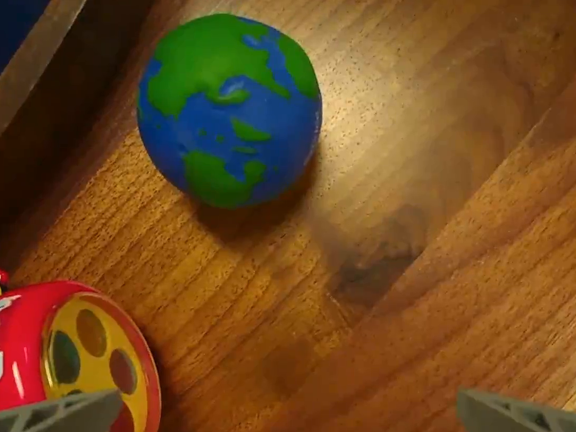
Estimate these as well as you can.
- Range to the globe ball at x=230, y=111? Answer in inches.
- Approximately 5.9 in
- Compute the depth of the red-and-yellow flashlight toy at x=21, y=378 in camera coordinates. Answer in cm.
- Approximately 13.9 cm
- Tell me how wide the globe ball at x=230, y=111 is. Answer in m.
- Approximately 0.060 m
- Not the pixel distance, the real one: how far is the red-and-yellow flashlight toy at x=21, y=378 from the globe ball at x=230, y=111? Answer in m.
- Approximately 0.097 m
